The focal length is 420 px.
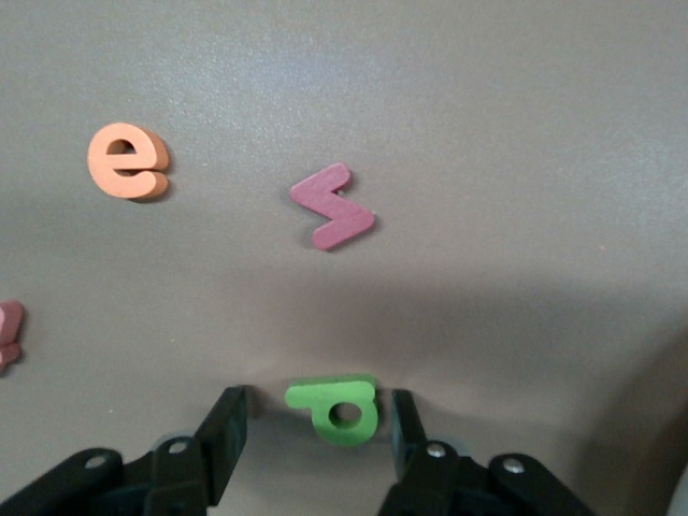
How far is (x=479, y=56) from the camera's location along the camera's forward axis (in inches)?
5.42

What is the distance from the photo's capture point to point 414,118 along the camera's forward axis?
14.2 centimetres

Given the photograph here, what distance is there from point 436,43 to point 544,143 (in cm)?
4.9

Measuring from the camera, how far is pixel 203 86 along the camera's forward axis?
146 mm

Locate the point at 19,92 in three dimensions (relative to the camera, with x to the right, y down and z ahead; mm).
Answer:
(-120, -61, 151)

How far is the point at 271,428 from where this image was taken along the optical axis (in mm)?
159

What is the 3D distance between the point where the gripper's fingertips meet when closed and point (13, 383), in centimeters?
12.3

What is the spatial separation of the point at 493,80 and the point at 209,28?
9.9 cm

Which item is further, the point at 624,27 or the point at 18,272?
the point at 18,272

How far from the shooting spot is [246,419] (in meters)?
0.161

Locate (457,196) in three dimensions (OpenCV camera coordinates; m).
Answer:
(0.038, -0.022, 0.144)

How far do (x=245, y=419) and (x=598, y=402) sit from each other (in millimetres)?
130

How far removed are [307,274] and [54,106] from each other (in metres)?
0.111

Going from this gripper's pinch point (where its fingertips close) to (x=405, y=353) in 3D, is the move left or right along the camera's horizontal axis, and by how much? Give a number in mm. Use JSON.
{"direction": "right", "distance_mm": 32}

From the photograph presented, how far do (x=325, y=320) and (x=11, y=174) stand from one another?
5.12 inches

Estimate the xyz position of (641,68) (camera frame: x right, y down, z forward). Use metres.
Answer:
(0.096, -0.062, 0.134)

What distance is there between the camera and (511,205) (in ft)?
0.468

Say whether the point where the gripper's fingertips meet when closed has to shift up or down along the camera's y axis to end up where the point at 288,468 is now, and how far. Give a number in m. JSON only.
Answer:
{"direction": "down", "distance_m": 0.021}

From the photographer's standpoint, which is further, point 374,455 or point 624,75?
point 374,455

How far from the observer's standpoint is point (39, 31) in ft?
0.484

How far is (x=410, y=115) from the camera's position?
0.142 meters

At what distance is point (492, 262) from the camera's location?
0.145 metres

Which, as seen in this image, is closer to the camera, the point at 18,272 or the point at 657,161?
the point at 657,161

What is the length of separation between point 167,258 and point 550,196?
0.455 ft

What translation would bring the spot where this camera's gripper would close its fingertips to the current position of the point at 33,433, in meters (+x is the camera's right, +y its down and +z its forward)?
(-0.116, 0.011, 0.004)
